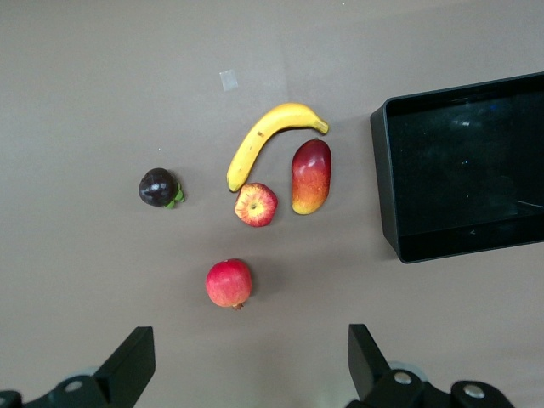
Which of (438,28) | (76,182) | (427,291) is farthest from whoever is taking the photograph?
(427,291)

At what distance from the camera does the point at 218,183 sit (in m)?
0.56

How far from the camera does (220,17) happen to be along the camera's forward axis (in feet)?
1.68

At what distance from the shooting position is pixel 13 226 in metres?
0.58

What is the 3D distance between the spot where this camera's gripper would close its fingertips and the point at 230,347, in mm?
508

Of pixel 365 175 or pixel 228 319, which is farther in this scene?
pixel 228 319

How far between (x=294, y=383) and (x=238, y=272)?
0.27 m

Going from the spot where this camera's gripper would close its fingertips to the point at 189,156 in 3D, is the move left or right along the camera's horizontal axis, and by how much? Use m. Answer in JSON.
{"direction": "left", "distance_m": 0.134}

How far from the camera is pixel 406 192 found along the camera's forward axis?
565mm

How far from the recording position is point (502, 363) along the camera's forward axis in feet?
2.06

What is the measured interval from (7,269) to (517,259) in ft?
3.04

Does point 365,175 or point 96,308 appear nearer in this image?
point 365,175

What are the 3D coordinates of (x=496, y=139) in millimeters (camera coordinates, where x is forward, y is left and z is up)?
(548, -373, 114)

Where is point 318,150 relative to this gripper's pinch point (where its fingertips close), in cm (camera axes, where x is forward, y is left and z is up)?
(34.0, -7.7, 14.9)

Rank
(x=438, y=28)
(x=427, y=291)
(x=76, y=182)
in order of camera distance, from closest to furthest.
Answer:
1. (x=438, y=28)
2. (x=76, y=182)
3. (x=427, y=291)

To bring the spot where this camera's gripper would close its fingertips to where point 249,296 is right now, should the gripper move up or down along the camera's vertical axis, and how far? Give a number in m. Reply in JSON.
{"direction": "down", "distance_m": 0.100}

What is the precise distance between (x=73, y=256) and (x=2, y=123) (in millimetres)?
249

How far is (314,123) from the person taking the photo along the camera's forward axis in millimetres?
523

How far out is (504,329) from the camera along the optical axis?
0.62 metres

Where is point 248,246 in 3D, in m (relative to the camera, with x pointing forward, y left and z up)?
(0.586, 0.046, -0.070)

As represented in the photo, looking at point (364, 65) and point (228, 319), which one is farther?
point (228, 319)

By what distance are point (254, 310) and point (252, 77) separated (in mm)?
408

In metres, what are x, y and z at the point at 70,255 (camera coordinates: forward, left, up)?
(0.589, 0.369, -0.086)

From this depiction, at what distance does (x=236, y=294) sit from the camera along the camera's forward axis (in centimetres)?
53.6

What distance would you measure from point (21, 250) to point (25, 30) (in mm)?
369

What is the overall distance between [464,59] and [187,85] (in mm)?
449

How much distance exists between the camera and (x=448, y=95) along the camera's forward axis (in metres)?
0.47
